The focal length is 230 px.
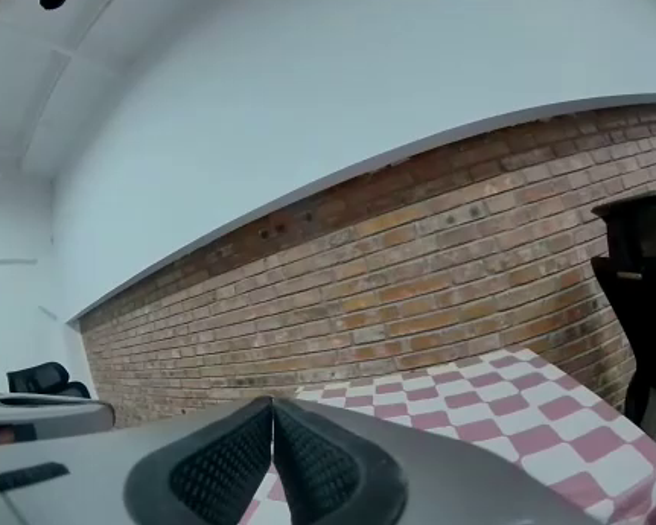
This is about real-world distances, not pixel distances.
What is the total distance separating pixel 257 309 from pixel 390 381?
55.8 centimetres

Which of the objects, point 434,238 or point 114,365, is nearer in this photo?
point 434,238

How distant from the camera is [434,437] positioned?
66 mm

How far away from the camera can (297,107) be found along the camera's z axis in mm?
725

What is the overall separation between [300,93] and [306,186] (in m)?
0.356

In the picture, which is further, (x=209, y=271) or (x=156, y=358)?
(x=156, y=358)

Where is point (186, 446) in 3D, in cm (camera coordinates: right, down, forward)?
(-4.0, 5.6, 4.8)

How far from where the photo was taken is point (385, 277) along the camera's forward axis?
2.544 ft

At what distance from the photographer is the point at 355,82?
67.9 cm

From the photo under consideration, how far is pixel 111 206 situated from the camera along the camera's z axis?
996 millimetres

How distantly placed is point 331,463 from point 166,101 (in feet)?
4.931

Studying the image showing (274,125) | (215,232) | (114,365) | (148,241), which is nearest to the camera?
(274,125)

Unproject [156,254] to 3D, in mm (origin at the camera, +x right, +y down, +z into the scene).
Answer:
(-784, -49, 871)

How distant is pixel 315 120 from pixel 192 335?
107.7 cm

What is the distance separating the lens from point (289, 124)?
0.728 meters

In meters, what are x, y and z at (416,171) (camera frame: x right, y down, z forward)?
(0.303, -0.305, 0.762)

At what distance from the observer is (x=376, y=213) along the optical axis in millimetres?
791

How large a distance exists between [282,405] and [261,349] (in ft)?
2.850

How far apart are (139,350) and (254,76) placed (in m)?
1.648

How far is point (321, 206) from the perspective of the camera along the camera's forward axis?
0.837 metres

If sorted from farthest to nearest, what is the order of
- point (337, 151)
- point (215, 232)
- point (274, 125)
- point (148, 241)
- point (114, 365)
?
point (114, 365)
point (148, 241)
point (215, 232)
point (274, 125)
point (337, 151)

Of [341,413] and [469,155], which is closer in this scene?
[341,413]

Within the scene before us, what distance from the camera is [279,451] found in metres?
0.086
